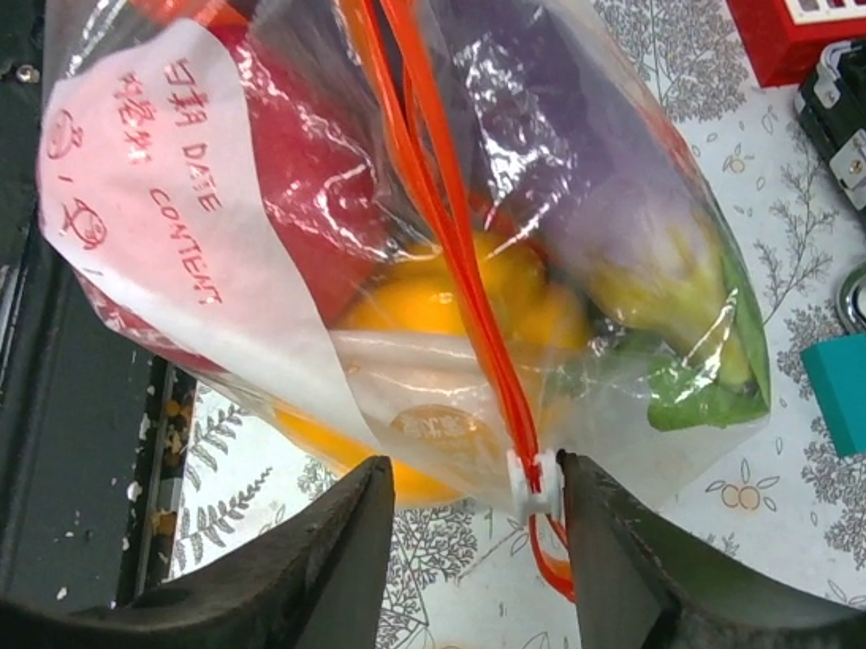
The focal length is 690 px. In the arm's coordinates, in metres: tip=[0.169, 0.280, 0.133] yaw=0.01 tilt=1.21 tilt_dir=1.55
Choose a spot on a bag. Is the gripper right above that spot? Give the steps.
Bag: at (382, 212)
Spot straight below the gripper: (476, 471)
Error right in the image ≈ -0.020 m
Error up in the image ≈ 0.040 m
Image right, in the arm's axes = (cos(yaw), sin(yaw)) = (cos(0.01), sin(0.01)) = (1.000, 0.010)
Image up, in the arm's axes = (-sin(yaw), cos(yaw)) = (-0.010, 1.000)
Move = error right · image right + error up · image up = -0.020 · (1.000, 0.010) + 0.040 · (-0.010, 1.000) = (-0.020, 0.040) m
Goal = tip + move = (0.169, 0.280) + (-0.020, 0.040) = (0.149, 0.320) m
Length of the move = √((-0.020)² + 0.040²) = 0.045 m
Lined up (within 0.02 m)? 0.045 ≥ 0.02, so no
